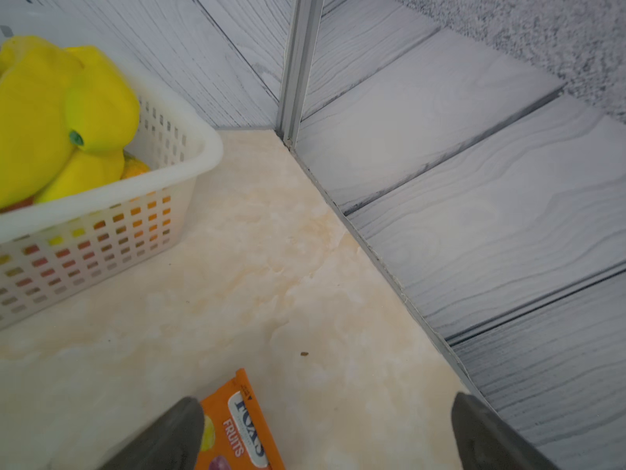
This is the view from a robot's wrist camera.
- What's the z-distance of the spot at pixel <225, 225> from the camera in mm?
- Roughly 293 millimeters.
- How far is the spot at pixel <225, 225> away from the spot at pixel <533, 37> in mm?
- Around 335 millimeters, point to point.
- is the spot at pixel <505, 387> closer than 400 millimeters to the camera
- Yes
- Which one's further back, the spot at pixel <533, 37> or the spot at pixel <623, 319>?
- I'd go with the spot at pixel <533, 37>.
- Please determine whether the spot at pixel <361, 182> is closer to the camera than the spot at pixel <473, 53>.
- No
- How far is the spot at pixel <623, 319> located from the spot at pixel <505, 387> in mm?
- It's about 111 millimeters.
